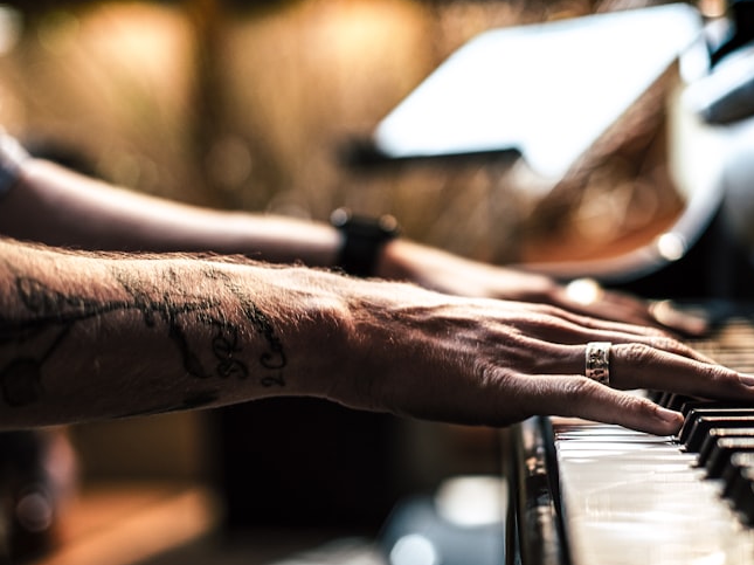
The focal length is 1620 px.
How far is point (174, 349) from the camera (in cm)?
56.9
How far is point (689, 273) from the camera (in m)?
0.999
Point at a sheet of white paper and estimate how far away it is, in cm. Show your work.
Location: (538, 88)
Edge pixels: (377, 144), (699, 32)
Size in pixels = sqrt((699 - 377)^2 + (144 - 32)^2) = 341 px
Physical size: about 30.9 cm
Distance = focal length * physical size / size in pixels = 1620 * 30.9 / 341 = 146.8 cm
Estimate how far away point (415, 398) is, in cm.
59.5
